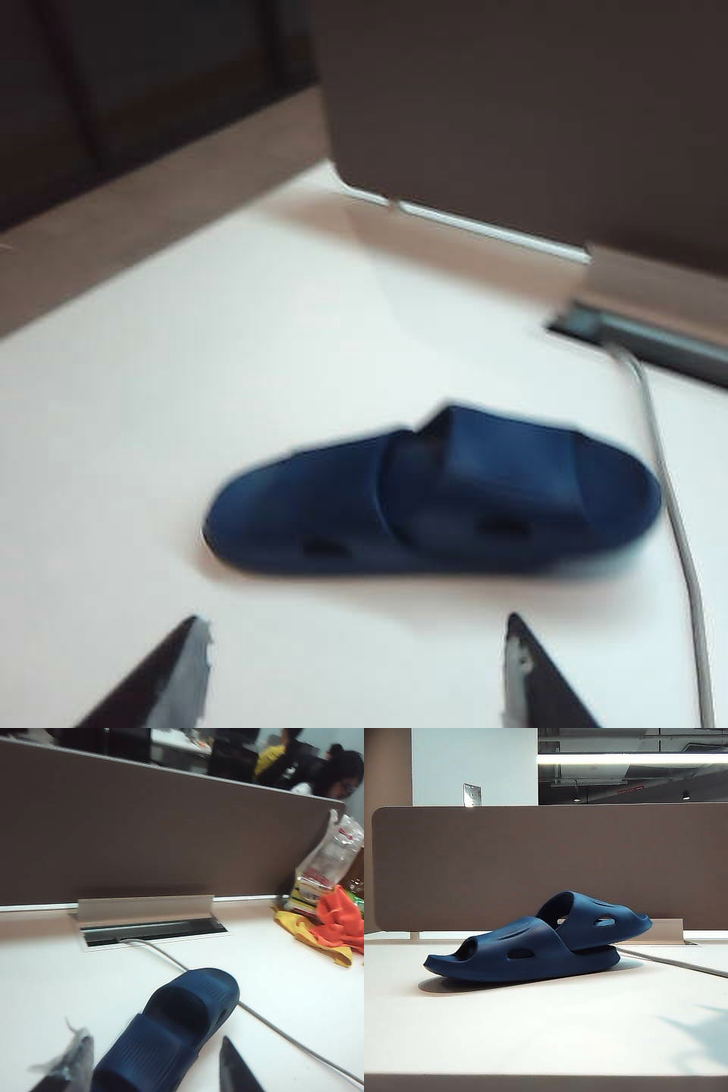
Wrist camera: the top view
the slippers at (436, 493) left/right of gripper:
right
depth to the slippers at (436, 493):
0.44 metres
